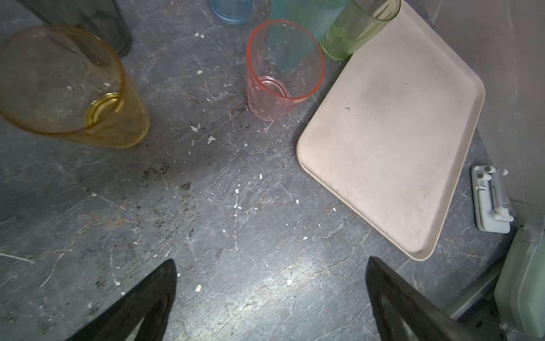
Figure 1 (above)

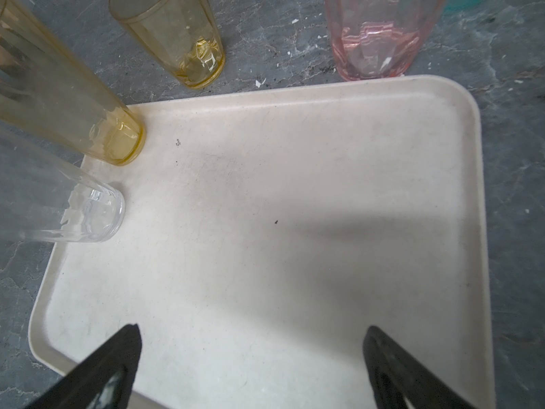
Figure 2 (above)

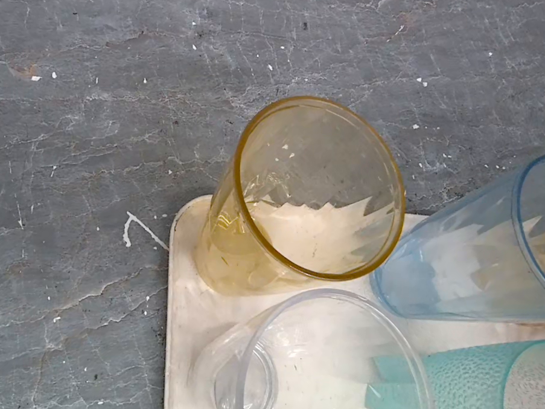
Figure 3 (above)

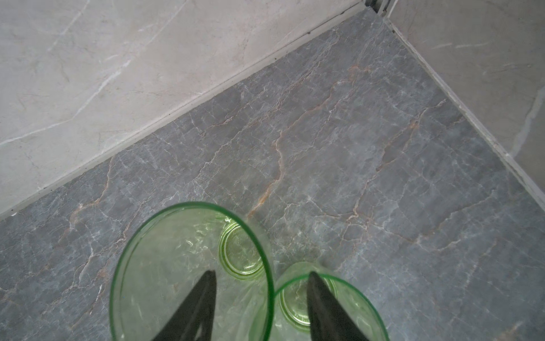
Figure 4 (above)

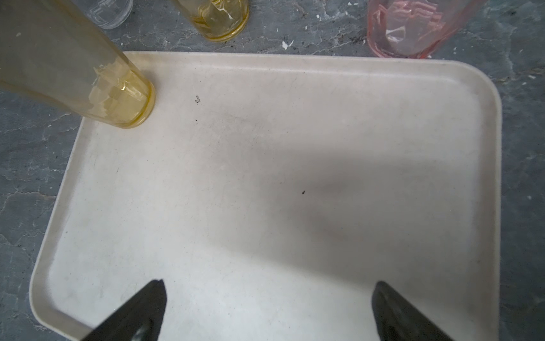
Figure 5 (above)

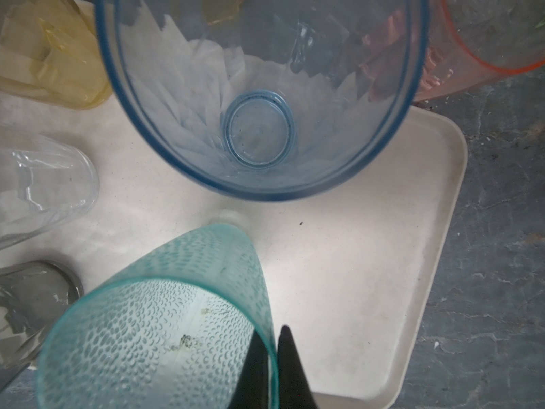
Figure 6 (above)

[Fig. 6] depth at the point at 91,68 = 158 millimetres
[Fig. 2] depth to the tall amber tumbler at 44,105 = 167 millimetres
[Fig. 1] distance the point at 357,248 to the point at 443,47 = 419 millimetres
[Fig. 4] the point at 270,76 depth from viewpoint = 269 millimetres
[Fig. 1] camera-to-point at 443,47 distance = 390 millimetres
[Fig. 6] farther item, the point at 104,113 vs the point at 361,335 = the point at 361,335
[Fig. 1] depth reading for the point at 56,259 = 194 millimetres
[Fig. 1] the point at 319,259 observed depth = 261 millimetres
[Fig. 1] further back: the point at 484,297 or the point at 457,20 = the point at 457,20
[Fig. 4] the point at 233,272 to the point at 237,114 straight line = 187 millimetres
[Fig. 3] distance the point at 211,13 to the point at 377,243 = 279 millimetres
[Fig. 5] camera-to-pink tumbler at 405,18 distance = 143 millimetres
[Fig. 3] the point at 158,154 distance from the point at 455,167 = 286 millimetres
